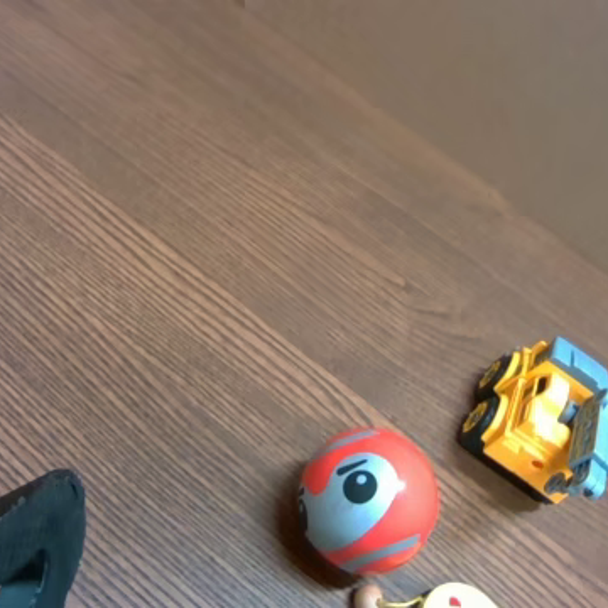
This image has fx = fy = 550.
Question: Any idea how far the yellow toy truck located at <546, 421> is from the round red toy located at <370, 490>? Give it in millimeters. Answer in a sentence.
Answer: The direct distance between the yellow toy truck located at <546, 421> and the round red toy located at <370, 490> works out to 118 mm.

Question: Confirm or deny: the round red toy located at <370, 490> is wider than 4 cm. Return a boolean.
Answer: true

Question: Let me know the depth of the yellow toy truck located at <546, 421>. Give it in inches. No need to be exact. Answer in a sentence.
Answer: The depth of the yellow toy truck located at <546, 421> is 11 in.

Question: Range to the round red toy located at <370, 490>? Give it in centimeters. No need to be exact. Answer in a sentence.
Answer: Measured from the camera, the round red toy located at <370, 490> is 21 cm away.

